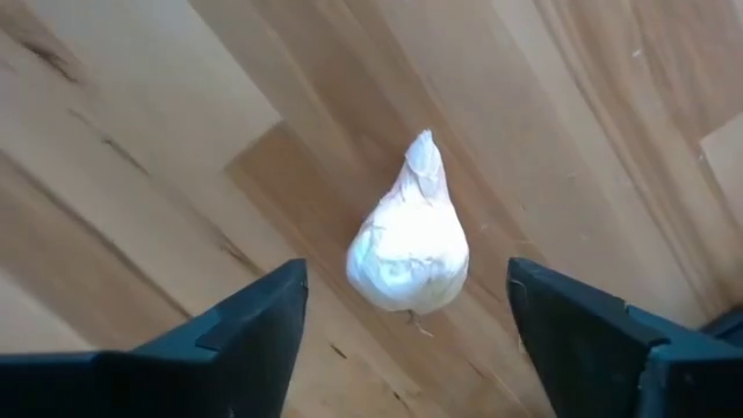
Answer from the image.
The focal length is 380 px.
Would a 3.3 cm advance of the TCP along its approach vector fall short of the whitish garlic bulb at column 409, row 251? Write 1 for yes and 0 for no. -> 0
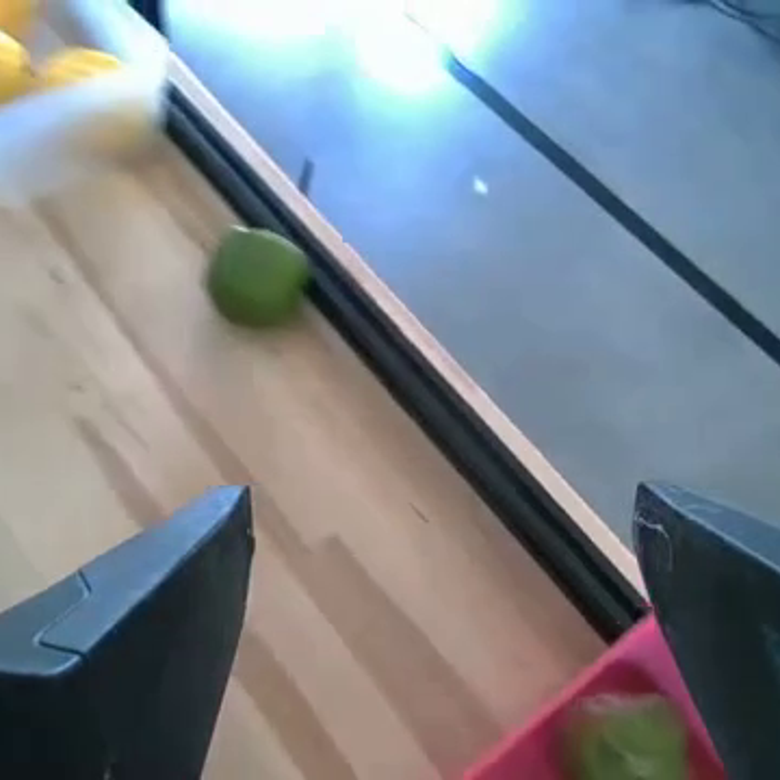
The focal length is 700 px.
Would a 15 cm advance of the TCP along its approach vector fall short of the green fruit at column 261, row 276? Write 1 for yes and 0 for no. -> 1
